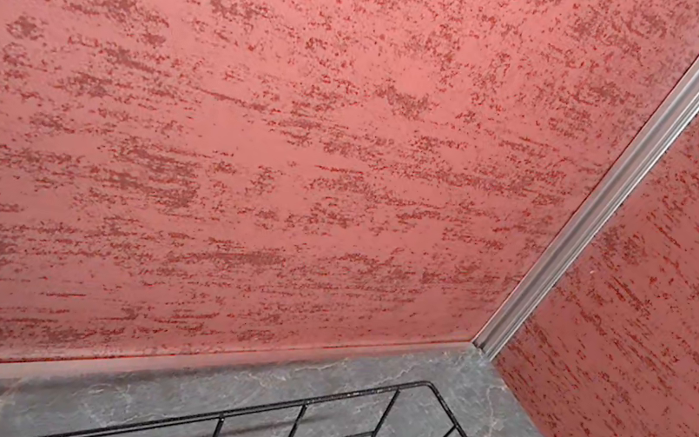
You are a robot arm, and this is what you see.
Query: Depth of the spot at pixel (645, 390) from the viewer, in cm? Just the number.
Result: 80.6
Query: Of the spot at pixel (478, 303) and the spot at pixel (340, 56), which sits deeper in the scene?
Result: spot at pixel (478, 303)
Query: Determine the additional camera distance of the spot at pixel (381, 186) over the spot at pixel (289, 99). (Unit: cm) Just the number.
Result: 12.7
